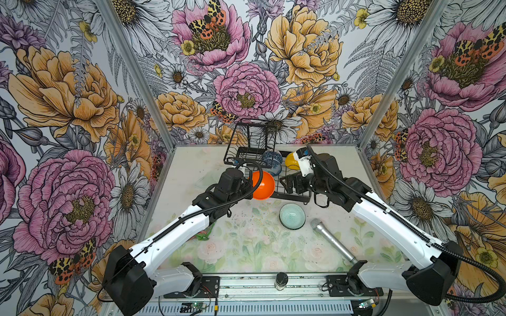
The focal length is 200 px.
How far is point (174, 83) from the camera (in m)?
0.97
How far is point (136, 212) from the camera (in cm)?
92.8
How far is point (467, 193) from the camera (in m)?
0.65
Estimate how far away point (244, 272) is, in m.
0.79
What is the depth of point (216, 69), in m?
0.92
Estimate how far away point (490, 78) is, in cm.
58.6
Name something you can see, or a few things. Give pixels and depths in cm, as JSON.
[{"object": "silver microphone", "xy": [316, 223], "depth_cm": 88.0}, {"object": "small black knob", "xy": [281, 278], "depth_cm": 68.6}]
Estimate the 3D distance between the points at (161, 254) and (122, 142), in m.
0.60
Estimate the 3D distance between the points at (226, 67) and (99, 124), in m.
0.56
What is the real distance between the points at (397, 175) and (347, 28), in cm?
69.7
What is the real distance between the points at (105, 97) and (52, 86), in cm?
19.0
